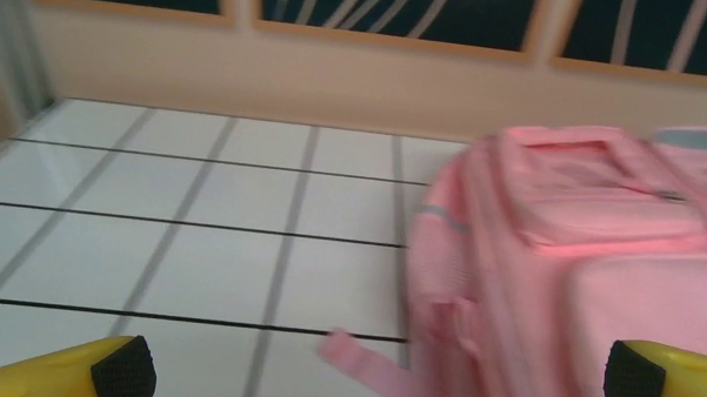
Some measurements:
left or right from the jaws to the bag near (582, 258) - right
forward gripper travel left to the loose pink strap - 16 centimeters
gripper approach offset of the bag - 15 centimeters
